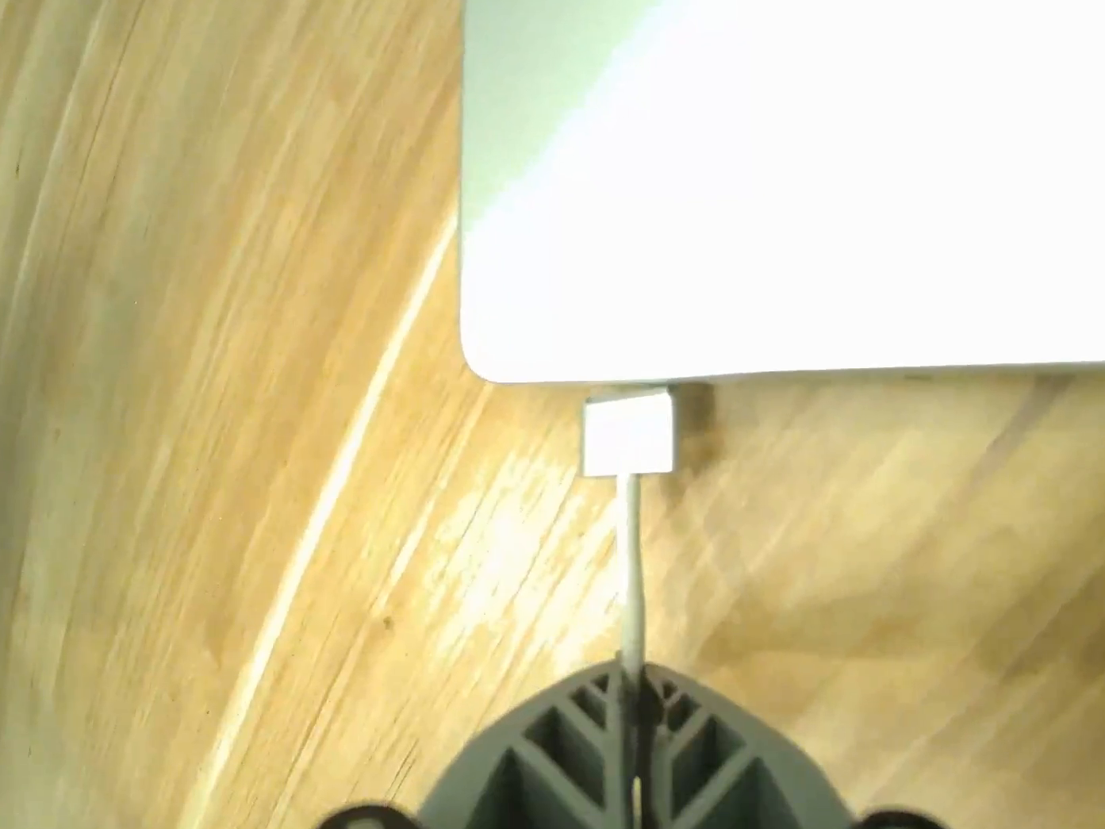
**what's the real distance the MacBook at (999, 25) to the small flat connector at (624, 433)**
Roughly 7.6 cm

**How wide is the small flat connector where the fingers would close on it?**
Roughly 1.5 cm

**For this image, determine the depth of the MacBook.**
Roughly 8.8 cm

